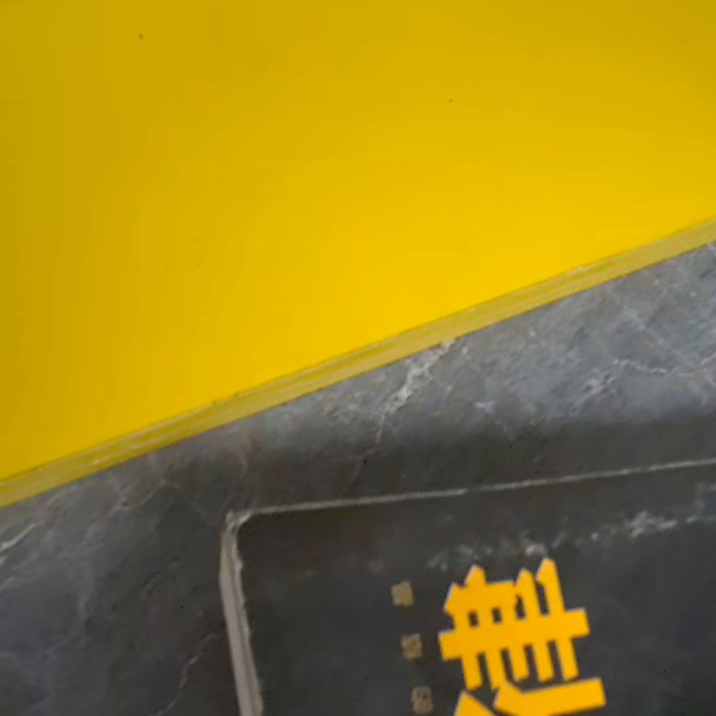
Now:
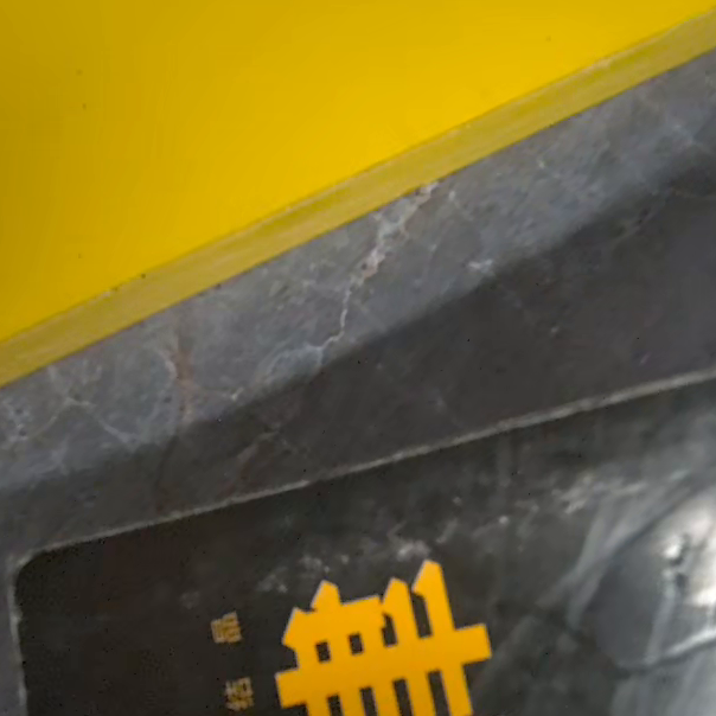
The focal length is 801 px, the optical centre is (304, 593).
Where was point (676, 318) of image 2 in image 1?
[629, 457]
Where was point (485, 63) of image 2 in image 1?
[496, 260]
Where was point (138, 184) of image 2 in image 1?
[234, 325]
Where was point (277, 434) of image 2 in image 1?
hidden
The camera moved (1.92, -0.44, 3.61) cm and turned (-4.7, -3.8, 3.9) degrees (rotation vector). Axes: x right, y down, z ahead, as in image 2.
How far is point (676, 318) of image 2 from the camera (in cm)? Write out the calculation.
In image 1: (629, 457)
Lens distortion: small, but non-square pixels can throw off triangulation
Depth by eye ≈ 14.3 cm
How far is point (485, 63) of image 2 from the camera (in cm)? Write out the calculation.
In image 1: (496, 260)
Lens distortion: small, but non-square pixels can throw off triangulation
Depth by eye ≈ 13.4 cm
